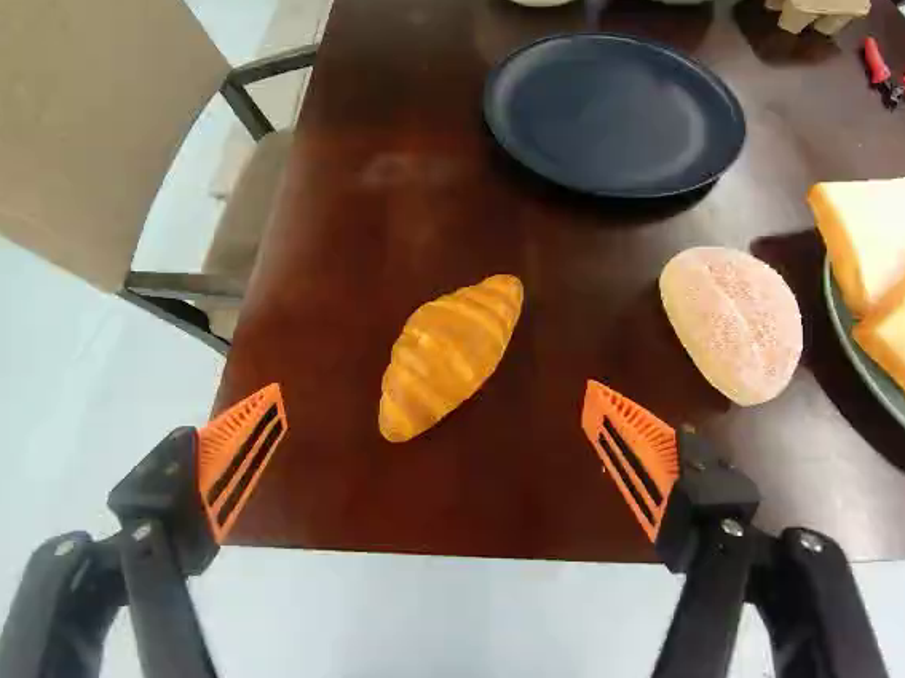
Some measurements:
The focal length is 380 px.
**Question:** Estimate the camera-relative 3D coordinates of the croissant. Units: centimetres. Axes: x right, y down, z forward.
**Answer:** (1.3, 2.8, 23.9)

